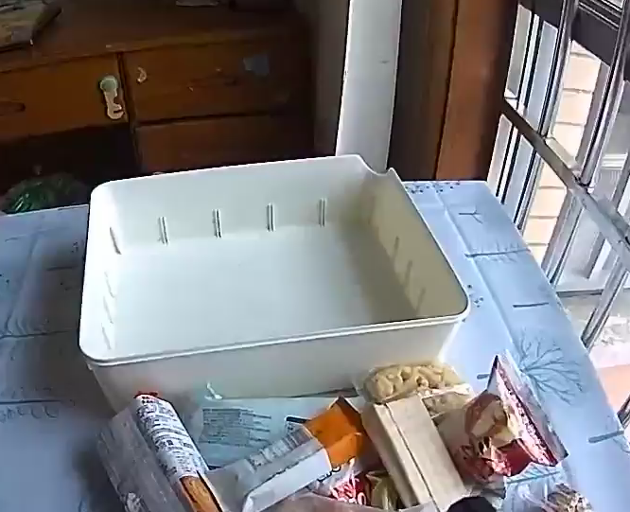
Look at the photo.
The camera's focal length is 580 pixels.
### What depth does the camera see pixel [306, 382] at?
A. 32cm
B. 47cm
B

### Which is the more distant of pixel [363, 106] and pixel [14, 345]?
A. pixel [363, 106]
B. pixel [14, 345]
A

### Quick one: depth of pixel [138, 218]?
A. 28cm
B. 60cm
B

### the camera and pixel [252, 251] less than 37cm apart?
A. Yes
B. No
B

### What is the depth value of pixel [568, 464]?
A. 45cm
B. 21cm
A

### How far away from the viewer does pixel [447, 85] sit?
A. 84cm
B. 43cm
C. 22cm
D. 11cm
A

